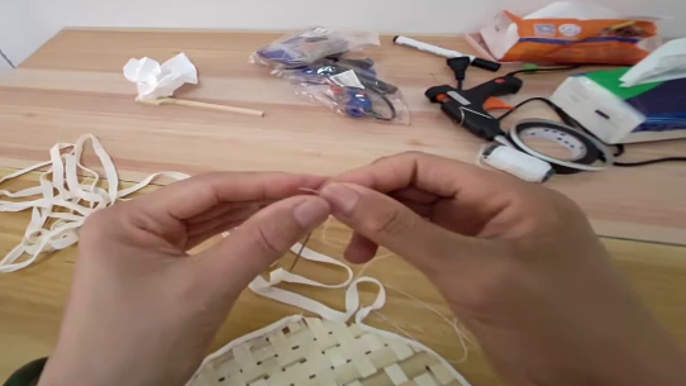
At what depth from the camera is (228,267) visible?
142 mm

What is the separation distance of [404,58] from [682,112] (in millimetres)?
278

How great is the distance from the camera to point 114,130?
1.412ft

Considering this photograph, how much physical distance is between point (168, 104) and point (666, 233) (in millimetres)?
508

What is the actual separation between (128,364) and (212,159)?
1.062 ft

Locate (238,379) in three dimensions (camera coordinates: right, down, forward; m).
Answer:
(-0.075, 0.160, 0.317)

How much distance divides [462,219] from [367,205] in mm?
42

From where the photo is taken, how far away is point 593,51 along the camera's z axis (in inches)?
23.37

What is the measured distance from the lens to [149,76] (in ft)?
1.47

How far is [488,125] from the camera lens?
0.48m

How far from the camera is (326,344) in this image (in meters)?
0.34

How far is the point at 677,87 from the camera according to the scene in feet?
1.63

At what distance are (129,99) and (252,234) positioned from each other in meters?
0.44

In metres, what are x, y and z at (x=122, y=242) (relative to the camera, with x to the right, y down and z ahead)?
(-0.075, 0.025, 0.137)

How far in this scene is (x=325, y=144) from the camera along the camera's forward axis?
0.46 metres

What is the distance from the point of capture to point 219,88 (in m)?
0.50

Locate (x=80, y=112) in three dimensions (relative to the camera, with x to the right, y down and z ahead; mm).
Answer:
(-331, -122, 441)

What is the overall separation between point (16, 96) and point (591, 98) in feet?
2.32
